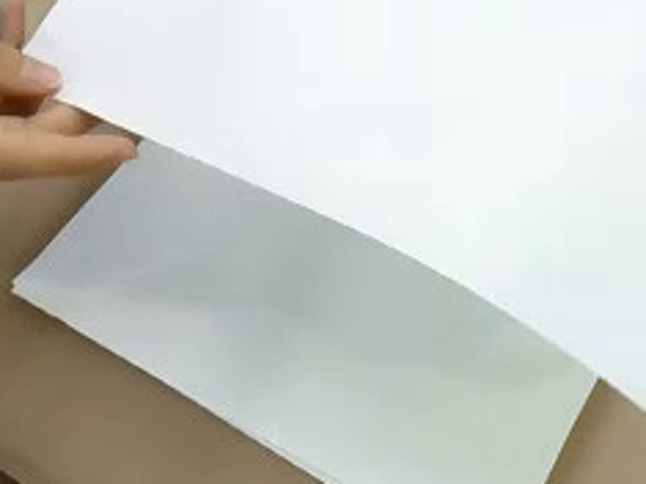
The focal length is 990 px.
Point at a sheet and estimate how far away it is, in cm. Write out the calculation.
Pixel: (333, 350)
Endpoints: (91, 201), (545, 476)
Size in the image = √((545 − 91)² + (476 − 201)²) = 531 px
Actual size ≈ 29.3 cm
Distance = focal length × actual size ÷ size in the image = 990 × 29.3 ÷ 531 = 54.6 cm
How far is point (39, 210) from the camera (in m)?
0.541
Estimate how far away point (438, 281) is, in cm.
55.0
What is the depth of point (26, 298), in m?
0.516
